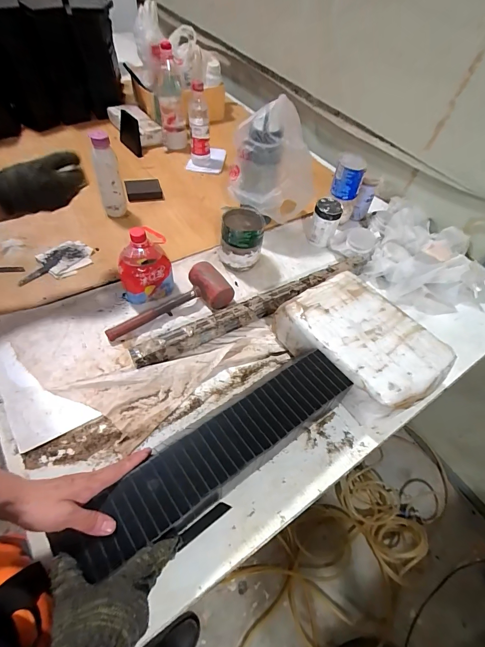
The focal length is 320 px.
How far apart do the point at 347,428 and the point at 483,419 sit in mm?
812

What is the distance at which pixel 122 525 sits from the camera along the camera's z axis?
0.389 m

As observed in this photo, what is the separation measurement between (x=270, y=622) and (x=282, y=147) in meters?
1.386

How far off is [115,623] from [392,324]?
1.901 feet

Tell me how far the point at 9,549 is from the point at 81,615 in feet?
0.628

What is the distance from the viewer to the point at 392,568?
105.1 cm

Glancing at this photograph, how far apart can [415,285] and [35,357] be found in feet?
2.749

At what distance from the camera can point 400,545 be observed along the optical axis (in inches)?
44.77

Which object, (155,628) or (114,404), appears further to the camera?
(114,404)

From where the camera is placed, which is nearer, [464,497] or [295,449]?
[295,449]

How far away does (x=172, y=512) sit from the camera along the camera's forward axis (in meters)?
0.401

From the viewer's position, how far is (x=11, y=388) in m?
0.572

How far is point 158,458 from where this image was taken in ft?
1.443

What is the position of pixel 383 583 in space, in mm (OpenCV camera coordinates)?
(491, 903, 1075)

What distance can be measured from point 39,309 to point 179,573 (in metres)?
0.560

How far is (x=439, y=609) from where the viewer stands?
1.054 metres

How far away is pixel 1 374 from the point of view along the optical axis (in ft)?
1.930

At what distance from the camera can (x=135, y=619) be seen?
1.062ft

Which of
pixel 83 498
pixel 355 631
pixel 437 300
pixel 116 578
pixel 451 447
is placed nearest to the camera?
pixel 116 578

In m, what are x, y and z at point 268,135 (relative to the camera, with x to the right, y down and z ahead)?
(0.058, -0.410, 0.728)

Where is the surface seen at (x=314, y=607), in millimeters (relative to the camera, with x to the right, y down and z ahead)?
(238, 936, 1020)

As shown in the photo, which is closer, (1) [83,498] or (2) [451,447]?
(1) [83,498]

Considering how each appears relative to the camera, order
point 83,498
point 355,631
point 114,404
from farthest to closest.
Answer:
1. point 355,631
2. point 114,404
3. point 83,498
